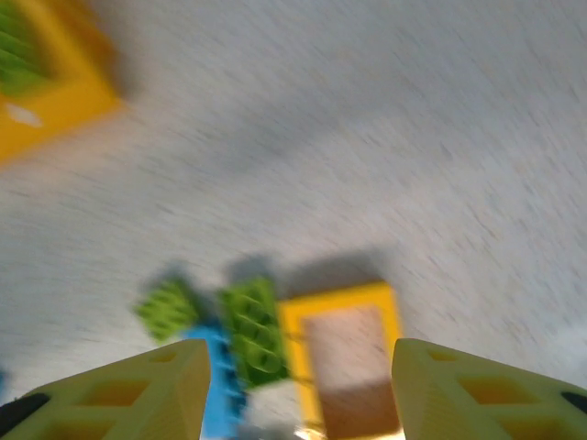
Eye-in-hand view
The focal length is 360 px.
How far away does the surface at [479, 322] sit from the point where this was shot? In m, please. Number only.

0.223

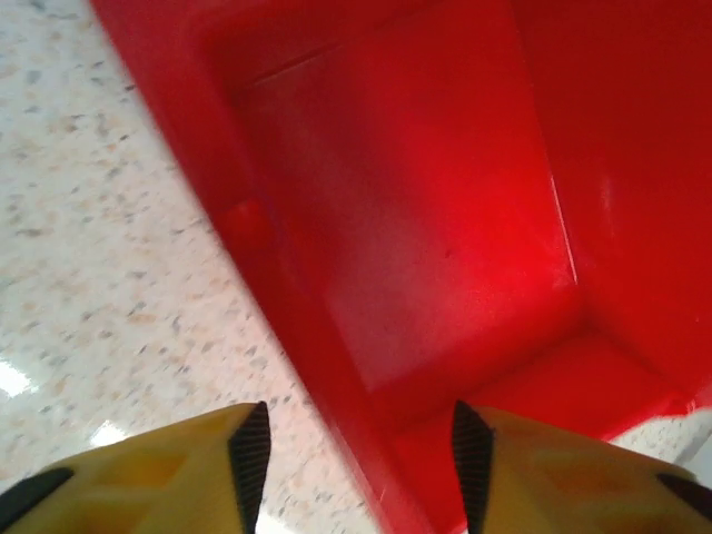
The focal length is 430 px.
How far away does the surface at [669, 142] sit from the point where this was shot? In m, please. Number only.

0.114

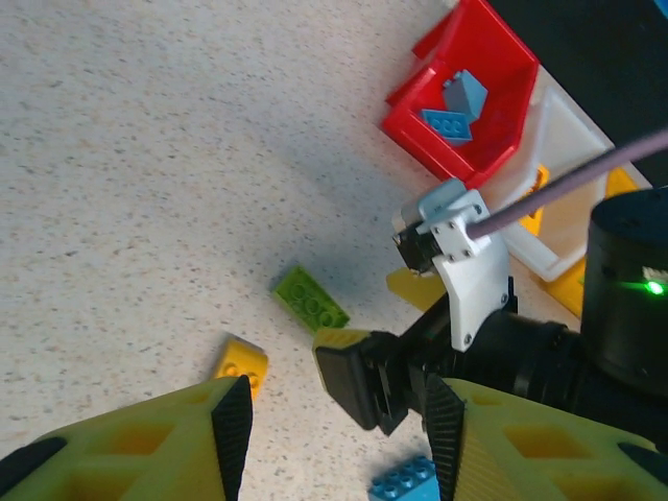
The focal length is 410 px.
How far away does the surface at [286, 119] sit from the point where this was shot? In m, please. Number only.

0.363

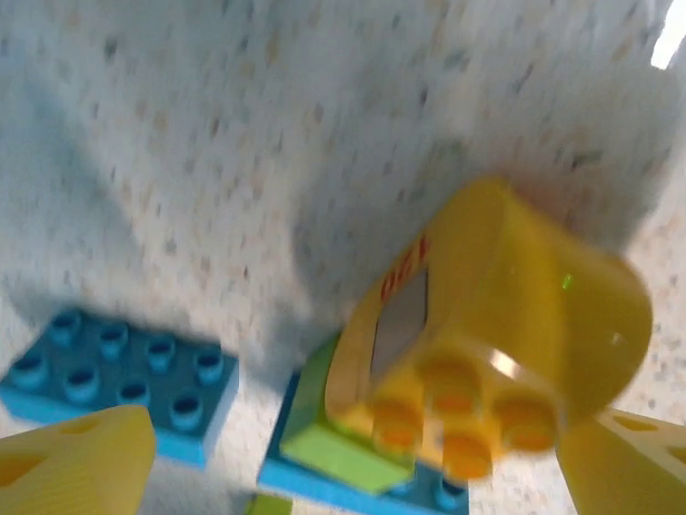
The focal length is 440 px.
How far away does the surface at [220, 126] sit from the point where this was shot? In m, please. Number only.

0.092

